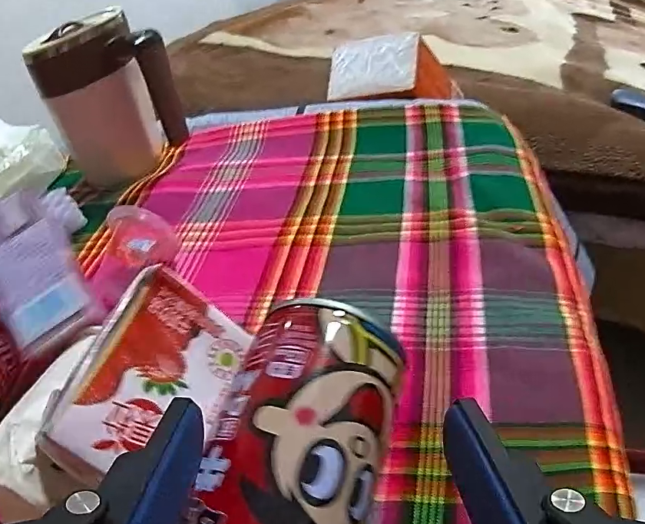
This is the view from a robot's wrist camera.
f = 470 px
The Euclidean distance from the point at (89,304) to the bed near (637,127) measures 0.51 m.
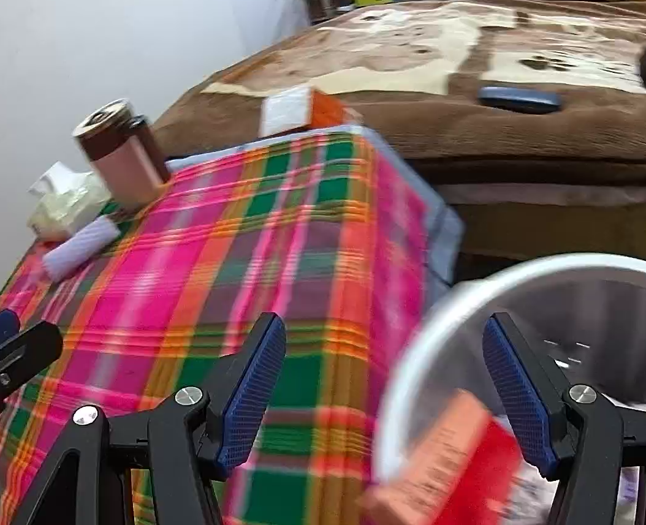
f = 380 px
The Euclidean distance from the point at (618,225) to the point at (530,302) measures 0.34 m.
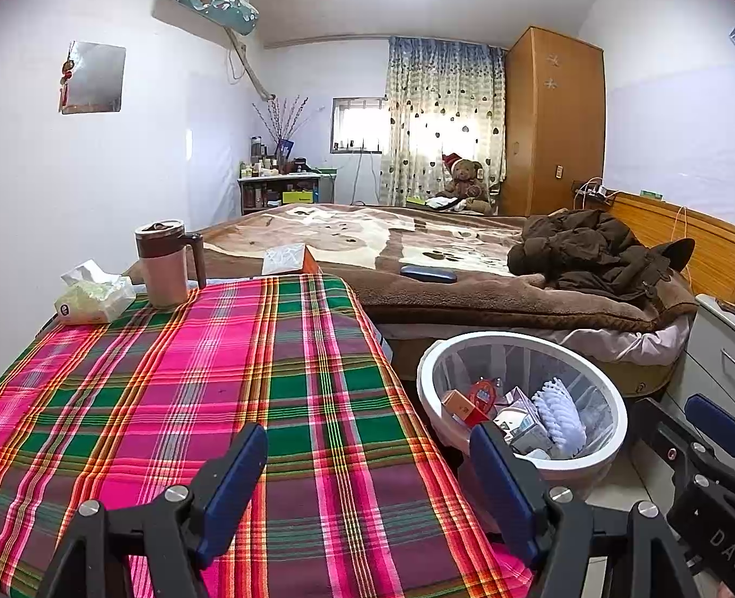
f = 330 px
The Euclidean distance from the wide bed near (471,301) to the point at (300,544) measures 0.61 m.
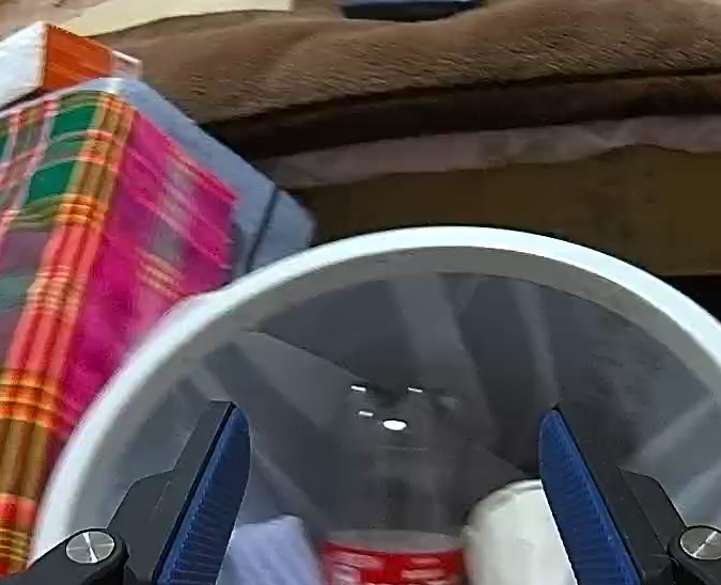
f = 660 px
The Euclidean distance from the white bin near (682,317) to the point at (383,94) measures 0.35 m.
